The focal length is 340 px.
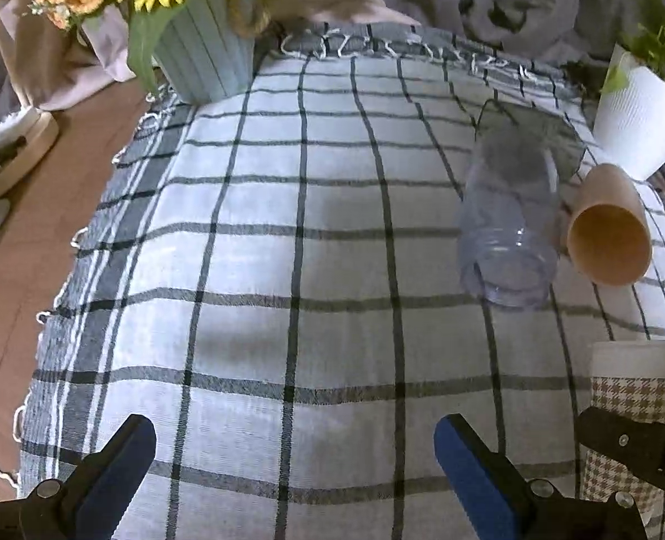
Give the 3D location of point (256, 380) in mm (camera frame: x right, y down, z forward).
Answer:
(-41, 59, 174)

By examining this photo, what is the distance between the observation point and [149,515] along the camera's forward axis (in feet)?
0.418

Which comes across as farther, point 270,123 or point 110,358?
point 270,123

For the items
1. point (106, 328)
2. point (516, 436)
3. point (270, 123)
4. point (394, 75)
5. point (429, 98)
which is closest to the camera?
point (516, 436)

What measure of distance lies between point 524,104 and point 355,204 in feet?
1.066

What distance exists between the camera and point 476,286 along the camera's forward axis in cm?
20.2

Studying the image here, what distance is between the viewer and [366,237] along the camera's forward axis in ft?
0.749

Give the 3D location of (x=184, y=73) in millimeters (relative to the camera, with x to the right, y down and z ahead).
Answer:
(-148, -218, 298)

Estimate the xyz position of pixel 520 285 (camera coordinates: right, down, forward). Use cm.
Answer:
(11.6, 0.5, 18.8)

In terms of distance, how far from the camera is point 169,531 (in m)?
0.124

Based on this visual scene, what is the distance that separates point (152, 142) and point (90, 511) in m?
0.339

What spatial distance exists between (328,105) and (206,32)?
146 millimetres

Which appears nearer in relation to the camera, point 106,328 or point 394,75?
point 106,328

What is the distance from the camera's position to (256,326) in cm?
19.1

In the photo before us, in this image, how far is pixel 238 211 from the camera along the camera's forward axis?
238 mm

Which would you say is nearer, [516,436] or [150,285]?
[516,436]

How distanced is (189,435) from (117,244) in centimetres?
15.9

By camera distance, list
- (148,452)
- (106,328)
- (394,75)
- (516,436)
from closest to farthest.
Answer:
(148,452), (516,436), (106,328), (394,75)

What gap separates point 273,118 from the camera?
31.2 centimetres

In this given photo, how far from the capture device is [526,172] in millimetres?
185

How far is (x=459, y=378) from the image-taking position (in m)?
0.177

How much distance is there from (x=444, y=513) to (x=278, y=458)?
0.093m

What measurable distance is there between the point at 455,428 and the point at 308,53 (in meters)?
0.470
